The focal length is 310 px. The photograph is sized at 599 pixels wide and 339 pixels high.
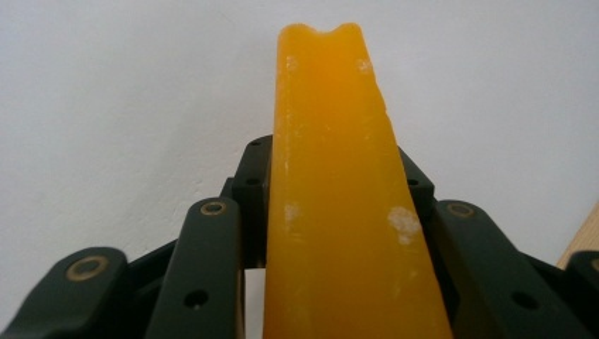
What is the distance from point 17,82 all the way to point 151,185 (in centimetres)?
9.1

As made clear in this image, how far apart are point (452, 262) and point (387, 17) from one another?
15.2 cm

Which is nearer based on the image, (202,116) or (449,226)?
(449,226)

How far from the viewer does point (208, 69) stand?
16.4 centimetres

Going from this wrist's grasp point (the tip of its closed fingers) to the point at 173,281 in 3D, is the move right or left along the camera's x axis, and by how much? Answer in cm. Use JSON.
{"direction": "left", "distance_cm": 2.7}

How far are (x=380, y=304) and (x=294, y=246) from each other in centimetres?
2.2

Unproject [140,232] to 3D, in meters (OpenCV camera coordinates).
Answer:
(-0.077, 0.030, 0.149)

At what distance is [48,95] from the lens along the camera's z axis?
15.8 centimetres

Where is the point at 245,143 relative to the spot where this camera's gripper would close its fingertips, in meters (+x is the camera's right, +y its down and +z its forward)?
(-0.033, -0.009, 0.050)

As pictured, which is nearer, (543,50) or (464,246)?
(464,246)

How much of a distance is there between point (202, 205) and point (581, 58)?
21.9 centimetres

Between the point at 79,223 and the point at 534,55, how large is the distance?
0.258m

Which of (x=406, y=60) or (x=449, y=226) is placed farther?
(x=406, y=60)

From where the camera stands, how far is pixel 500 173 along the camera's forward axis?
160 millimetres

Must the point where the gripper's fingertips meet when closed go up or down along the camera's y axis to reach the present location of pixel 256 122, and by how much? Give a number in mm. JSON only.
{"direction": "up", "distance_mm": 20}

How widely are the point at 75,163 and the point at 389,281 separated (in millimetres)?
161

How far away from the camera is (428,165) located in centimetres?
16.0

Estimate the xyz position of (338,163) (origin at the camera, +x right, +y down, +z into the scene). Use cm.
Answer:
(1.0, -0.2, 8.2)

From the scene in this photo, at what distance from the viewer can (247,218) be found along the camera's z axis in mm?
84

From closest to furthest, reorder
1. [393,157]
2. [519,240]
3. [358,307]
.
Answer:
[358,307] < [393,157] < [519,240]

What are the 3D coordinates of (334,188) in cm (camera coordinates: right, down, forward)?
(0.9, 0.5, 7.8)

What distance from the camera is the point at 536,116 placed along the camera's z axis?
0.166 m

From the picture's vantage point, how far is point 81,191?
0.496 feet

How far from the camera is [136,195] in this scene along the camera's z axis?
152 millimetres

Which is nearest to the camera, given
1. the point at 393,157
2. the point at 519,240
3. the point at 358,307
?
the point at 358,307

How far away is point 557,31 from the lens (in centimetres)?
17.4

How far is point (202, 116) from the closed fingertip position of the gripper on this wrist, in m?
0.079
